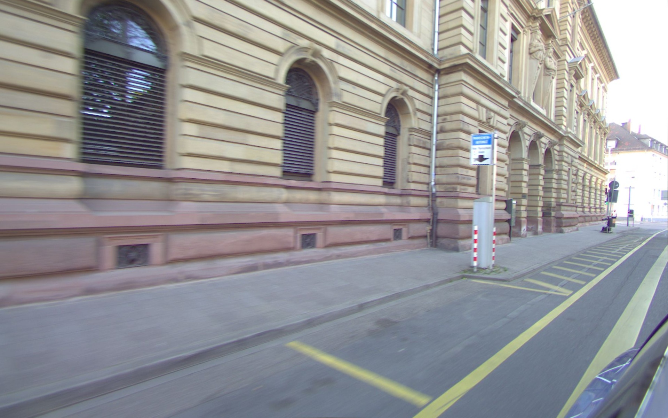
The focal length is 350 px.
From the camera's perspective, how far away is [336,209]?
7.99 metres

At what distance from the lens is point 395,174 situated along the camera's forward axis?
1066 centimetres

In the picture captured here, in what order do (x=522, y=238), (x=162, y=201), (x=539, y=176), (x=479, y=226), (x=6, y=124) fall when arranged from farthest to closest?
(x=539, y=176) > (x=522, y=238) > (x=479, y=226) > (x=162, y=201) > (x=6, y=124)

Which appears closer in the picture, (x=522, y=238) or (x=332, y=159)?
(x=332, y=159)

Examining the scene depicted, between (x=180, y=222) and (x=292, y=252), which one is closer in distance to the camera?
(x=180, y=222)

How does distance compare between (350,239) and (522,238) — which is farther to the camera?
(522,238)

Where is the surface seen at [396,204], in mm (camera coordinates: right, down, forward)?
(2014, -4, 10452)

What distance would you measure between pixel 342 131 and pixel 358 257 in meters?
2.92

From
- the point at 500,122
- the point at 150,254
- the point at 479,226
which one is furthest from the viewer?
the point at 500,122

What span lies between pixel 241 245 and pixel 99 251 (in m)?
2.16

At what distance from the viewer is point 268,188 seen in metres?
6.73

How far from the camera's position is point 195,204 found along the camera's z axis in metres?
5.68

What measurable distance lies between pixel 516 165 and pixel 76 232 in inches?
667

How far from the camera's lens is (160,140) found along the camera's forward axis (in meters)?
5.88

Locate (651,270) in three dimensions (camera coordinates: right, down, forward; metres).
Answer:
(7.96, 1.56, 8.53)

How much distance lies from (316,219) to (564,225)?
62.5 ft

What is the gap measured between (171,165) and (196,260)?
5.23 ft

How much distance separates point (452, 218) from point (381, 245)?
9.71 feet

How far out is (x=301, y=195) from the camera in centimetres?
778

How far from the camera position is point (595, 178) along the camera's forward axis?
108 feet

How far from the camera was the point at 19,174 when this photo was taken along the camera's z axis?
417 centimetres

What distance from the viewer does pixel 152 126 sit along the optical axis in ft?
19.1

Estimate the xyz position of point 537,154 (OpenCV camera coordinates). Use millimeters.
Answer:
(10864, -2545, 18055)
